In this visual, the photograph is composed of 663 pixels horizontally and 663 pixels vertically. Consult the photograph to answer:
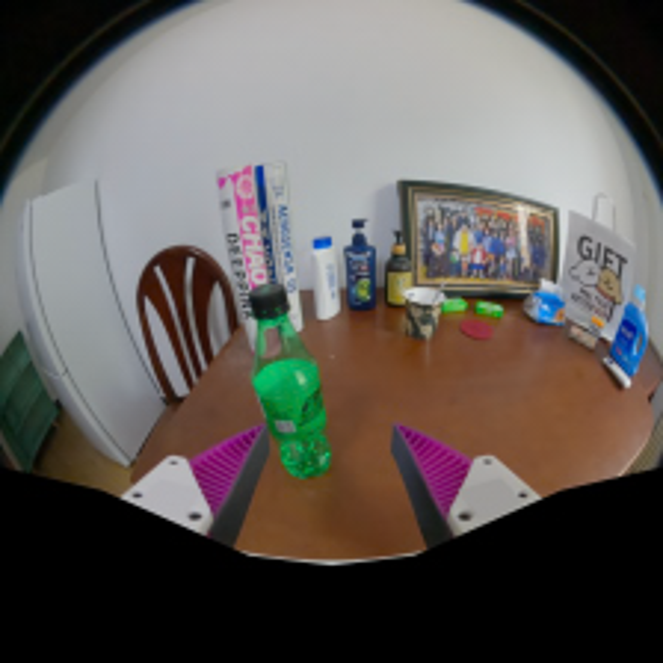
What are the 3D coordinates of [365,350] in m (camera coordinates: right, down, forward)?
(0.071, 0.042, 0.545)

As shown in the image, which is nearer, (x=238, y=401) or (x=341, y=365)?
(x=238, y=401)

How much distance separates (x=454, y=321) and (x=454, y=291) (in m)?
0.15

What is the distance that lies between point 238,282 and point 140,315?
2.003ft

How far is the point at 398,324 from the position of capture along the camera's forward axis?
0.63 metres

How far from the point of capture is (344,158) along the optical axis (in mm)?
654

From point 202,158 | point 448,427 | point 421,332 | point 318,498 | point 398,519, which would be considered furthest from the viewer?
point 202,158

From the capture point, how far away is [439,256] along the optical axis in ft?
2.32

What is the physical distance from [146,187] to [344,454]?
3.708ft

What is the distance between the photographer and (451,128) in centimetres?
55.2

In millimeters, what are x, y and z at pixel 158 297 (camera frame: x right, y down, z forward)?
(-618, -118, 766)

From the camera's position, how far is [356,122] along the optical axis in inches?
23.16

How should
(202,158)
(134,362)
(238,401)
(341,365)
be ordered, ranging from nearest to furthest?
(238,401) → (341,365) → (202,158) → (134,362)

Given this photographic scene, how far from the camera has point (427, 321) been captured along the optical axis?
1.742ft

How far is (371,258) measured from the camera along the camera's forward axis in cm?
62.9

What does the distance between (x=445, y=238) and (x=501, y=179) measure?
0.34 metres

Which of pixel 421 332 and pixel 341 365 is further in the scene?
pixel 421 332

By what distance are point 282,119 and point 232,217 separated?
1.649 ft

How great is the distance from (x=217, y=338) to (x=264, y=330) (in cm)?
93.2

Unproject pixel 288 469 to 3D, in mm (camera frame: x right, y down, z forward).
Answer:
(-55, 176, 293)

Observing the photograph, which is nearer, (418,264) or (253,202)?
(253,202)

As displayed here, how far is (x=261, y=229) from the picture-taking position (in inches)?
19.84

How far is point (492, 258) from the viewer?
26.83 inches
